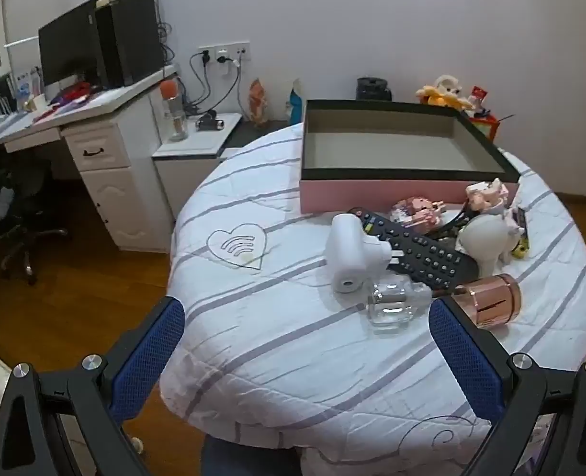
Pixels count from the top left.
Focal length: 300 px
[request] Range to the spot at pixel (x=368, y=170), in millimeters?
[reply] 298
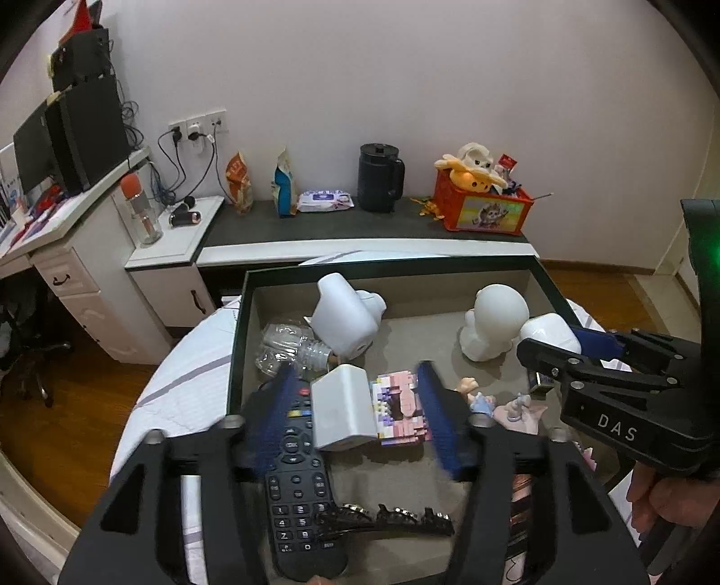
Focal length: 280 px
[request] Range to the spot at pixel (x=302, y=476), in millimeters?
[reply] 149
